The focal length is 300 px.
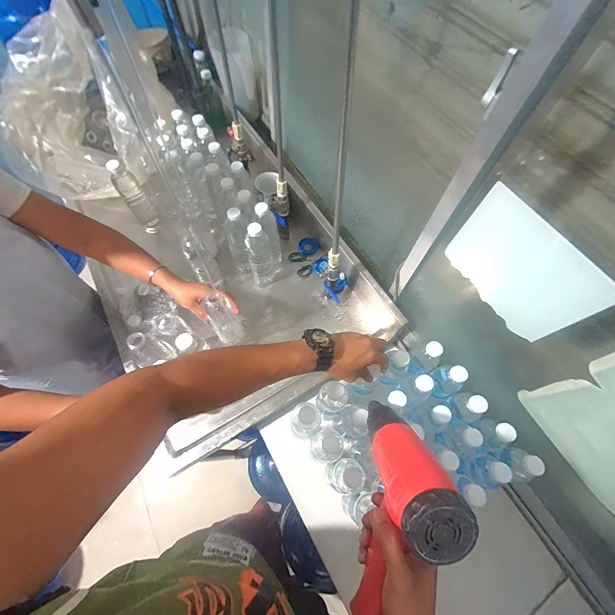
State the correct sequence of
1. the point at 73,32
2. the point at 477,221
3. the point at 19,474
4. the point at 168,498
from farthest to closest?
the point at 168,498 → the point at 73,32 → the point at 477,221 → the point at 19,474

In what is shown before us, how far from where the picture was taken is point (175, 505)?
1443 mm

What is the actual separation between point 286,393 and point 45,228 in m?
0.644

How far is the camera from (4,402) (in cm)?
57.7

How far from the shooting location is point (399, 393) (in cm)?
58.3

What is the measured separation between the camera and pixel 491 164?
1.348 feet

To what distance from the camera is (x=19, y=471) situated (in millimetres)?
230

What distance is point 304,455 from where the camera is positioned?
72.3cm

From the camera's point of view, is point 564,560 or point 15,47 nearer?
point 564,560

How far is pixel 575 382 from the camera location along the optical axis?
17.80 inches

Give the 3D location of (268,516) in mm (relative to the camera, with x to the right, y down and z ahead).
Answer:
(-108, 580, 842)

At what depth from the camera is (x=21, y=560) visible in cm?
22.0

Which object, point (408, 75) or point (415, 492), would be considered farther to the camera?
point (408, 75)

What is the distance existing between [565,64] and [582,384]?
407 mm

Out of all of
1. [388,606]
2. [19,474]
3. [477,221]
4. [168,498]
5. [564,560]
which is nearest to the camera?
[19,474]

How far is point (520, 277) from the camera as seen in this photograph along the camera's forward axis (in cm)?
46.2

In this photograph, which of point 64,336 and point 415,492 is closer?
point 415,492

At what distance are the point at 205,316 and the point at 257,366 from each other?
0.951ft

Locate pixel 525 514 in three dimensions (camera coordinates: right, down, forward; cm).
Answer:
(50.1, 47.7, 69.9)

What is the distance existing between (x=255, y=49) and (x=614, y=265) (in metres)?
1.133

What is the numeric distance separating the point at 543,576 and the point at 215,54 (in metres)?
1.643

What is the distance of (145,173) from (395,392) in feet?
3.060

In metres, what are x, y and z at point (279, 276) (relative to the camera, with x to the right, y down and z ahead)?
(-0.082, -0.090, 0.882)
